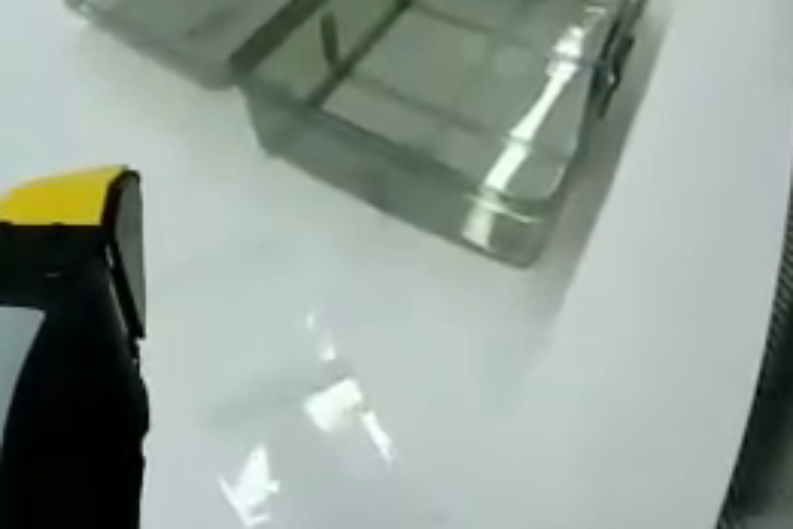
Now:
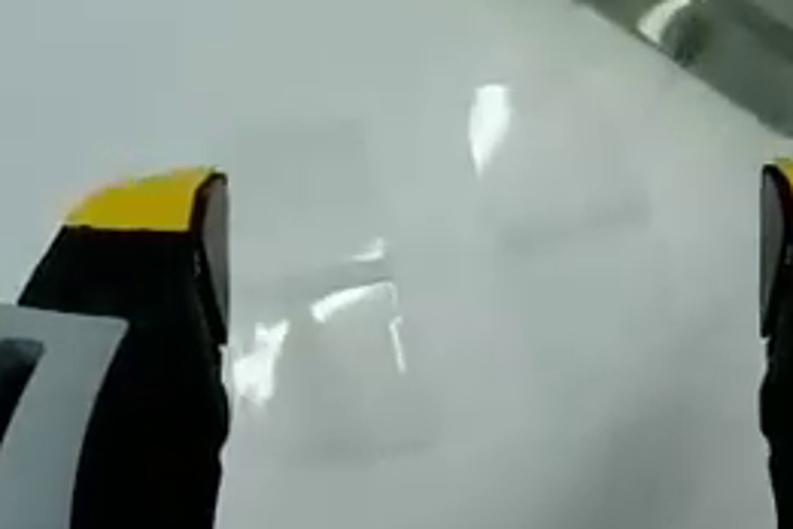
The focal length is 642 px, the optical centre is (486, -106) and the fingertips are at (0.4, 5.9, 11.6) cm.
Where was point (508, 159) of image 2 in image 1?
[202, 338]
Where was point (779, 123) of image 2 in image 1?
[508, 255]
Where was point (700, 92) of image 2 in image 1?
[409, 237]
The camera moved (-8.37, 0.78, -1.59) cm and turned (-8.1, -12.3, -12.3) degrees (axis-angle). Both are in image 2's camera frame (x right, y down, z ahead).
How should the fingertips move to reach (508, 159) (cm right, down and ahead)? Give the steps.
Same point in image 1: (202, 338)
Lens distortion: too large to triangulate
Depth ≈ 19.7 cm
Right of the camera ≈ 0.7 cm
Down from the camera ≈ 8.7 cm
Offset = (right, down, depth) − fingertips = (0.7, 8.7, 19.7) − (0.4, 5.9, 11.6) = (0.3, 2.8, 8.1) cm
If I closed now, would that point be between the fingertips? no
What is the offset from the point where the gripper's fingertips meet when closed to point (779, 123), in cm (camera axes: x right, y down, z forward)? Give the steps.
Same point in image 1: (508, 255)
Lens distortion: too large to triangulate
Depth ≈ 21.3 cm
Right of the camera ≈ 11.0 cm
Down from the camera ≈ 8.6 cm
Offset = (right, down, depth) − fingertips = (11.0, 8.6, 21.3) − (0.4, 5.9, 11.6) = (10.6, 2.7, 9.7) cm
If I closed now, would that point be between the fingertips? no
